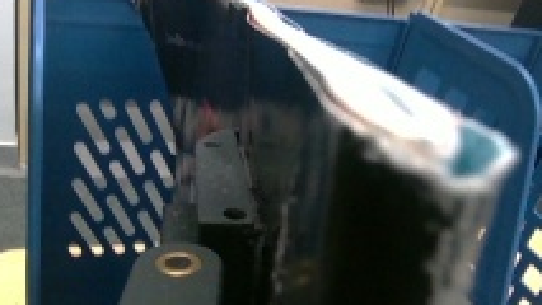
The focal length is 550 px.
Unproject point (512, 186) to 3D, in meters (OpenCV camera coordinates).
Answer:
(0.085, 0.012, 0.211)

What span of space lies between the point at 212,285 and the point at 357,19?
0.20 m

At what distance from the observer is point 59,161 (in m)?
0.23

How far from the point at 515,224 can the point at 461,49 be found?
0.234ft

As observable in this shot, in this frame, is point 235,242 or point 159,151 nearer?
point 235,242

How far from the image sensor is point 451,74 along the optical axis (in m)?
0.24

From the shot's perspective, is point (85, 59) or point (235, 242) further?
point (85, 59)

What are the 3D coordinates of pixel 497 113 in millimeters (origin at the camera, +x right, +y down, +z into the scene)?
(83, -15, 217)

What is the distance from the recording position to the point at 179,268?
0.07 meters

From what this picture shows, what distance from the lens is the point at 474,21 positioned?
71.89 inches

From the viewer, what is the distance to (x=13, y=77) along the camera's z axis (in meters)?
1.38

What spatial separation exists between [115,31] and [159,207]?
0.09 metres

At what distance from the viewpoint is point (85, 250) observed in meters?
0.26

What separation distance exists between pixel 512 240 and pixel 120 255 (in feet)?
0.57

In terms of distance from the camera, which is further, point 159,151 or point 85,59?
point 159,151

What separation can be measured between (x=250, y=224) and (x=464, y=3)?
184.9 cm

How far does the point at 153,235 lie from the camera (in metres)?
0.27

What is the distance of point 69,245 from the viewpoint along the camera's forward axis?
256 mm

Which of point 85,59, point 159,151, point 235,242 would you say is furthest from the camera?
point 159,151

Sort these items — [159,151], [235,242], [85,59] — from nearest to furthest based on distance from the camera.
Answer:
1. [235,242]
2. [85,59]
3. [159,151]

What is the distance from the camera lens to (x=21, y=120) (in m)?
1.45

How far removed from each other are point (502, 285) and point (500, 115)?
0.206 ft

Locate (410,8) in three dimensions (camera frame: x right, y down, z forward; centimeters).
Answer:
(41.2, -43.1, 171.3)
